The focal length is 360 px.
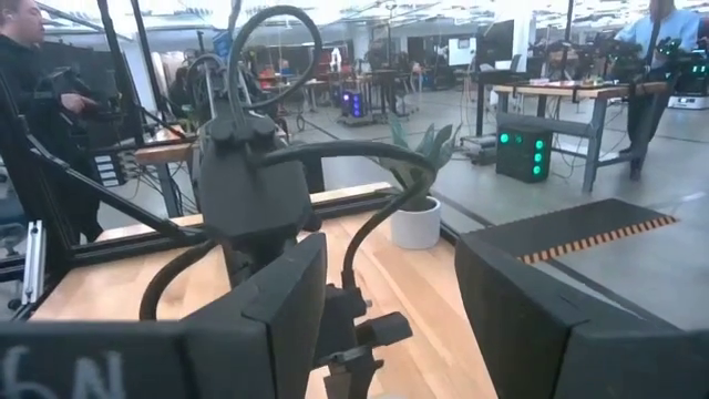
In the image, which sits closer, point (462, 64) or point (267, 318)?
point (267, 318)

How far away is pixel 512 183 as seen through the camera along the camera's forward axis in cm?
359.6

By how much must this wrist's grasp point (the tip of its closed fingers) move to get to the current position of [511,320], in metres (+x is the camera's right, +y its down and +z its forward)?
(0.023, 0.008, -0.033)

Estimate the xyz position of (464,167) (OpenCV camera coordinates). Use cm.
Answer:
(130.5, -35.1, 423.7)

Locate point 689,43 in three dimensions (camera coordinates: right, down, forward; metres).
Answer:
(3.026, -1.385, 3.226)

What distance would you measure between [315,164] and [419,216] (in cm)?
233.1

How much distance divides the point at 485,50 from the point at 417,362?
4.46 metres

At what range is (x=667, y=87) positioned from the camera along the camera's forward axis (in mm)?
3173

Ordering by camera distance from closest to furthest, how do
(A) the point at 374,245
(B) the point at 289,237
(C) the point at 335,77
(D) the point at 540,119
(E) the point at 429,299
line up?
(B) the point at 289,237 → (E) the point at 429,299 → (A) the point at 374,245 → (D) the point at 540,119 → (C) the point at 335,77

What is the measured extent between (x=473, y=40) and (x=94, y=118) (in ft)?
14.62

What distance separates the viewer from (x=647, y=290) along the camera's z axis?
186.7 centimetres

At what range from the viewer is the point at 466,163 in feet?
14.37

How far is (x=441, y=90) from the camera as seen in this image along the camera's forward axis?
5104mm

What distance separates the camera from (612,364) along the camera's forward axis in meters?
0.05

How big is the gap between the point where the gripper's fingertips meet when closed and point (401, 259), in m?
0.55

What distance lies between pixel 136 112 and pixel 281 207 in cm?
223.9

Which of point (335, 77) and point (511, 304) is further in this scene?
point (335, 77)

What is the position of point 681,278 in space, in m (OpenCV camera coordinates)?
(1.786, 0.441, 1.944)

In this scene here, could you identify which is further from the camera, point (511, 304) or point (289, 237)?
point (289, 237)

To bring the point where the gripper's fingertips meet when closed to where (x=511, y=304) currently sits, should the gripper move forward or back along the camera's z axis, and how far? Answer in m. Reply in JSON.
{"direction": "back", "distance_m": 0.034}

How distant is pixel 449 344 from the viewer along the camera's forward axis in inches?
17.45

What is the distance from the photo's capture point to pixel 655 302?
5.841 feet

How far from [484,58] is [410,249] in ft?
13.70

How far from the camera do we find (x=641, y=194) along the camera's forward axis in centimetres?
304.0

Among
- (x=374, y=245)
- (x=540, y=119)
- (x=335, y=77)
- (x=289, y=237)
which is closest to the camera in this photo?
(x=289, y=237)

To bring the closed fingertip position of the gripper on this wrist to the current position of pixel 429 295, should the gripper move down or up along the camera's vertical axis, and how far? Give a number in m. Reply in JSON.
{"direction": "down", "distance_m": 0.127}

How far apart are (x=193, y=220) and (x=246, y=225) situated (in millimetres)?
793
